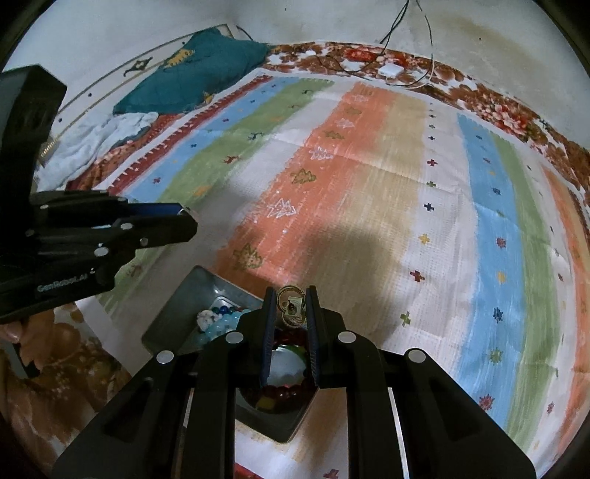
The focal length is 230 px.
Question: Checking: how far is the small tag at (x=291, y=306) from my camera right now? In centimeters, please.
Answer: 12.1 cm

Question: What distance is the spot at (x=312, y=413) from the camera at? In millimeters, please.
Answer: 162 mm

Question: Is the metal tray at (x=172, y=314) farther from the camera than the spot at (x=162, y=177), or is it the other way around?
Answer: the spot at (x=162, y=177)

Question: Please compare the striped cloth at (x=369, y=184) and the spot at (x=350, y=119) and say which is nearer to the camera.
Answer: the striped cloth at (x=369, y=184)

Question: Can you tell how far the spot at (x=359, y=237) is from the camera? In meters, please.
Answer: 0.270 m

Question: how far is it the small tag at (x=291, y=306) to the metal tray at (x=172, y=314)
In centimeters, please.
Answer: 12.5 cm

